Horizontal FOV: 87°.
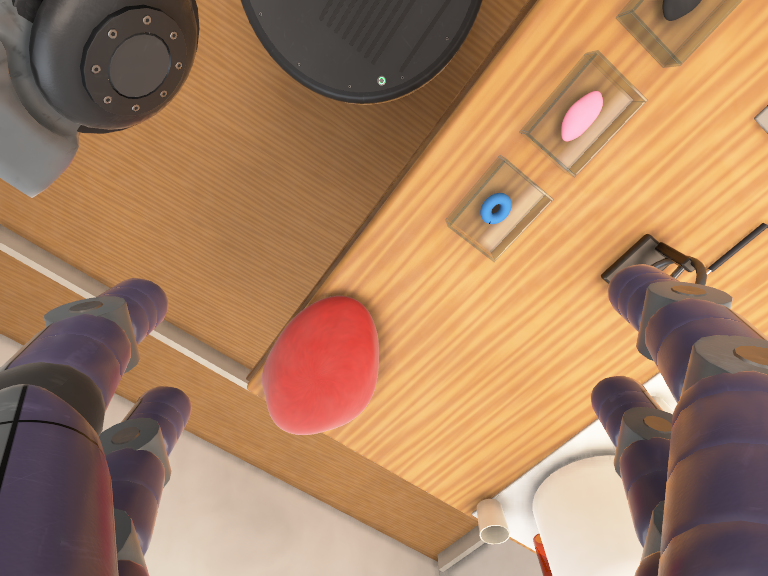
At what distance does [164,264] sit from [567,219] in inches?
56.77

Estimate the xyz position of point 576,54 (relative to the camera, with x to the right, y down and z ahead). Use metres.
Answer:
(0.268, -0.325, 0.566)

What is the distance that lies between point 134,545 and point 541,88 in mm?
666

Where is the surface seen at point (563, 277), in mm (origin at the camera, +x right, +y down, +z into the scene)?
(314, -18, 710)

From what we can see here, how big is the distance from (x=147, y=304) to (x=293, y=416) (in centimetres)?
70.0

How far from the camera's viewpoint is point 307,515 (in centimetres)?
198.2

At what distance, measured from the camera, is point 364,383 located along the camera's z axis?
0.75m

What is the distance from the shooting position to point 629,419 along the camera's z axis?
0.13 metres

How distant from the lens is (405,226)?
2.240ft

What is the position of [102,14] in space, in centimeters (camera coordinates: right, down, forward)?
(-13.2, -12.8, 19.1)

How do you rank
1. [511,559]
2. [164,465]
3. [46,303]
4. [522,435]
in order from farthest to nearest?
[511,559] → [46,303] → [522,435] → [164,465]

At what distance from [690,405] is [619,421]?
74 millimetres

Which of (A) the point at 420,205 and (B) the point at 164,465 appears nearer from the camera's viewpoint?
(B) the point at 164,465

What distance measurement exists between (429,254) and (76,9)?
567 millimetres

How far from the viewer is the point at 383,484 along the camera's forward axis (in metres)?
2.02

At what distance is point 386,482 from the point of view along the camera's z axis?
2.01 metres

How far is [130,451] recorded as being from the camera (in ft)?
0.40

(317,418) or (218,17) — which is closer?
(317,418)

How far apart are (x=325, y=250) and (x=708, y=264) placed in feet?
3.67

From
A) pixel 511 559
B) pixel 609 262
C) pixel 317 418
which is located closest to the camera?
pixel 609 262

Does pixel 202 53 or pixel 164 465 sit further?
pixel 202 53

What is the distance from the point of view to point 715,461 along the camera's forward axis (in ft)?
0.18

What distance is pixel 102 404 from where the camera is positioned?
3.41 inches
